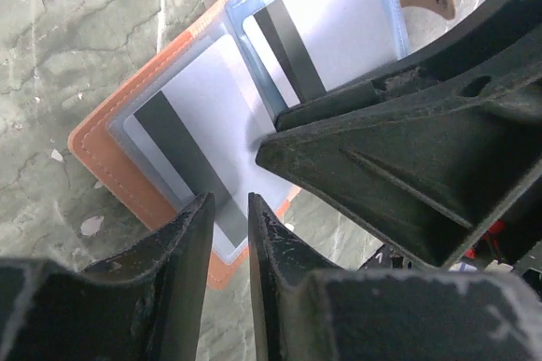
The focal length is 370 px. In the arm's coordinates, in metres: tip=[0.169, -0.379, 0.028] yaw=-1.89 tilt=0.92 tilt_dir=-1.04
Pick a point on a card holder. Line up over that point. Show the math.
Card holder: pixel (118, 141)
Spot straight below the gripper: (245, 204)
Gap right in the image ≈ -0.047 m
Gap up in the image ≈ 0.031 m
Image right, in the arm's axes = (cos(yaw), sin(yaw)) = (cos(-1.89), sin(-1.89)) = (-0.314, -0.949)
Image up, in the arm's axes = (-sin(yaw), cos(yaw)) = (0.949, -0.314)
Move = gap right × image right + gap up × image up = -0.047 × (-0.314, -0.949) + 0.031 × (0.949, -0.314) = (0.044, 0.035) m
Goal = tip + move = (0.169, -0.379) + (0.044, 0.035) = (0.213, -0.344) m
Length of the move = √(0.044² + 0.035²) = 0.056 m
Lined up before moving (within 0.02 m)? 0.056 ≥ 0.02, so no
